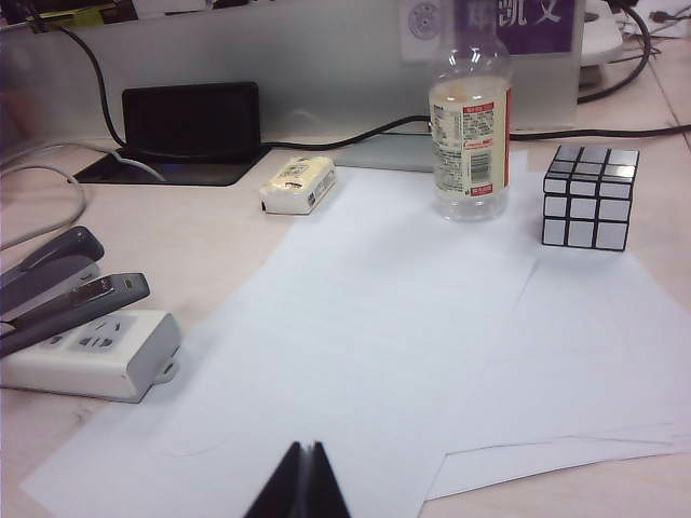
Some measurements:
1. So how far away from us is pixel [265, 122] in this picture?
689mm.
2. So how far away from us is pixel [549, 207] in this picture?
369mm.
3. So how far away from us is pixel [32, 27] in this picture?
715mm.
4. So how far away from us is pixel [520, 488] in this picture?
237mm.
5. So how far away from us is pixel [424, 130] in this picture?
604mm.
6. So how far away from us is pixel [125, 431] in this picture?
301mm.
